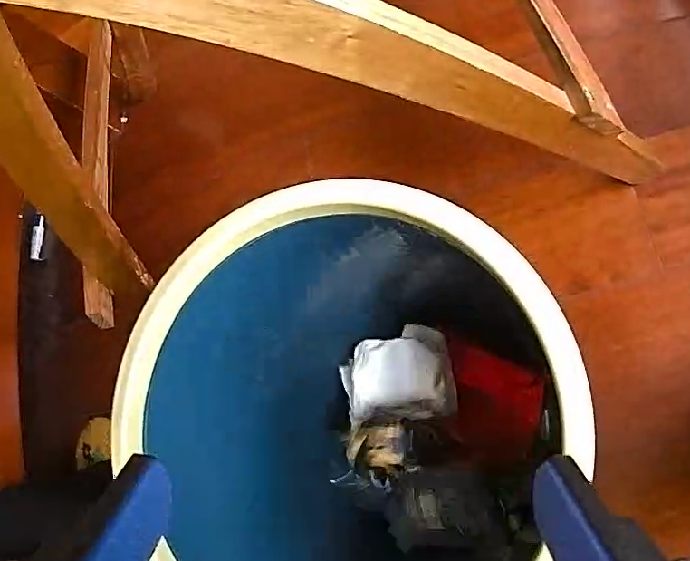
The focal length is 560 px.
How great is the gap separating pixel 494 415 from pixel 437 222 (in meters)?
0.23

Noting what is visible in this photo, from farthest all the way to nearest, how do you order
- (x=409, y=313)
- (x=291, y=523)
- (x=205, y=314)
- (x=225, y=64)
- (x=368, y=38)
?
(x=225, y=64), (x=409, y=313), (x=291, y=523), (x=205, y=314), (x=368, y=38)

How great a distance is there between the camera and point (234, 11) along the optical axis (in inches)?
7.94

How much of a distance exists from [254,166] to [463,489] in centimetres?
40.7

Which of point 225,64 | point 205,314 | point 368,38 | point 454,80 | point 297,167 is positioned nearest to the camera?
point 368,38

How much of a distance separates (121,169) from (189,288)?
48.5 centimetres

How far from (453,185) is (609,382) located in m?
0.23

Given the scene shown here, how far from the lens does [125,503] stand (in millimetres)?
94

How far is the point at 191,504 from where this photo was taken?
302 millimetres

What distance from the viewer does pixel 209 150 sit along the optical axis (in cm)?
64.0

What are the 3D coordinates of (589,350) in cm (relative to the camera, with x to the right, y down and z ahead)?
(20.4, 5.7, 43.1)

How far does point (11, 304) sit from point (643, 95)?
64.9 cm

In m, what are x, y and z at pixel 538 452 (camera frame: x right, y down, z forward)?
(0.150, 0.132, 0.399)

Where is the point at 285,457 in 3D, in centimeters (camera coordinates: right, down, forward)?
(-4.5, 13.4, 40.7)

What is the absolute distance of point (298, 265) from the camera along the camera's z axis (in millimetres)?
332

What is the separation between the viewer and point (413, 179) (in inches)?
20.83

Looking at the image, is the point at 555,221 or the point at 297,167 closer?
the point at 555,221

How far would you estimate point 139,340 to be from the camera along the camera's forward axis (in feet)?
0.95

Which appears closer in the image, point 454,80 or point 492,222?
point 454,80

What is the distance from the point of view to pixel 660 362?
1.326 feet

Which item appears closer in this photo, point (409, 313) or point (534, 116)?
point (534, 116)

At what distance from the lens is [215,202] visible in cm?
61.8

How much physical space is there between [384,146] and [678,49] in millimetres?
321
